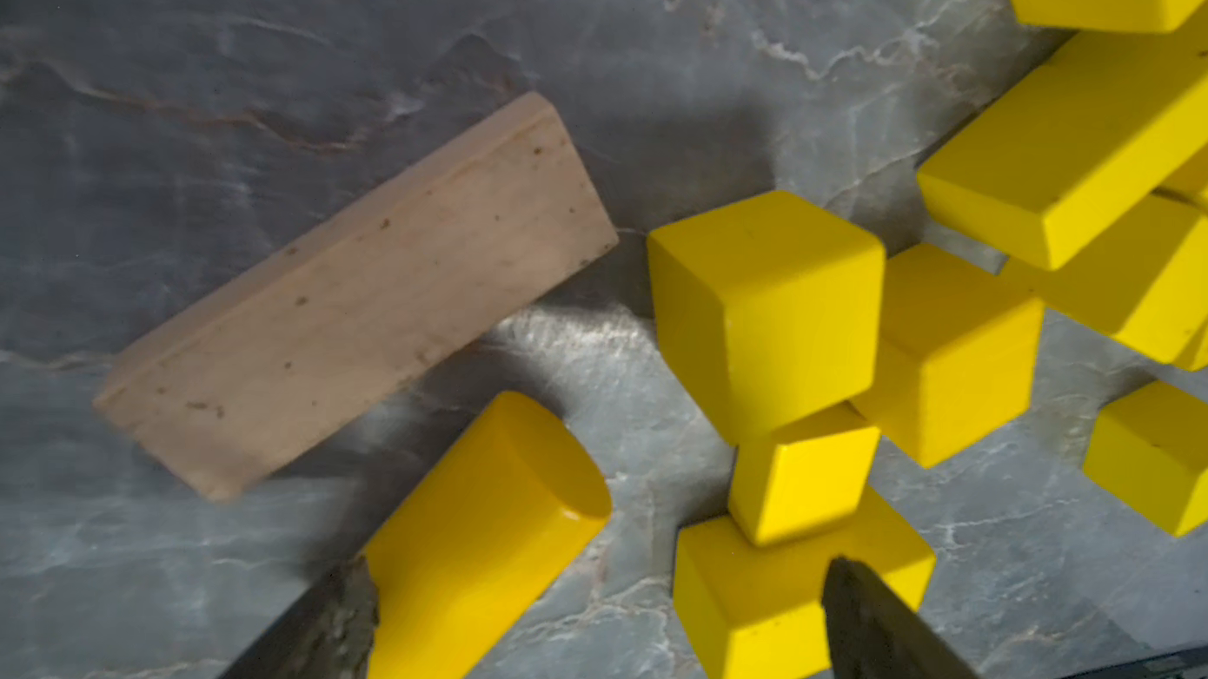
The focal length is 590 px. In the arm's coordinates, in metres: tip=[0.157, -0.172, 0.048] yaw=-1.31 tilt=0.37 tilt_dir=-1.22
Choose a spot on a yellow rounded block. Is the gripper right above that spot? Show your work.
Yellow rounded block: pixel (474, 550)
Going straight down, the gripper lands at: (565, 551)
Offset right in the image ≈ -0.015 m
Offset up in the image ≈ 0.003 m
Image right, in the arm's axes = (cos(yaw), sin(yaw)) = (cos(-1.31), sin(-1.31)) = (0.258, -0.966)
Image up, in the arm's axes = (-sin(yaw), cos(yaw)) = (0.966, 0.258)
Move = offset right × image right + offset up × image up = -0.015 × (0.258, -0.966) + 0.003 × (0.966, 0.258) = (-0.001, 0.015) m
New position = tip + move = (0.157, -0.172) + (-0.001, 0.015) = (0.156, -0.157) m
Length of the move = √((-0.001)² + 0.015²) = 0.015 m
Lined up (within 0.02 m)? 0.015 < 0.02, so yes
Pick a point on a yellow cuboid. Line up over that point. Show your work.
Yellow cuboid: pixel (761, 603)
Going straight down, the gripper lands at: (565, 551)
Offset right in the image ≈ 0.047 m
Offset up in the image ≈ -0.035 m
Image right, in the arm's axes = (cos(yaw), sin(yaw)) = (cos(-1.31), sin(-1.31)) = (0.258, -0.966)
Image up, in the arm's axes = (-sin(yaw), cos(yaw)) = (0.966, 0.258)
Move = offset right × image right + offset up × image up = 0.047 × (0.258, -0.966) + (-0.035) × (0.966, 0.258) = (-0.022, -0.054) m
New position = tip + move = (0.157, -0.172) + (-0.022, -0.054) = (0.135, -0.226) m
Length of the move = √((-0.022)² + (-0.054)²) = 0.058 m
Lined up before moving (within 0.02 m)? 0.058 ≥ 0.02, so no
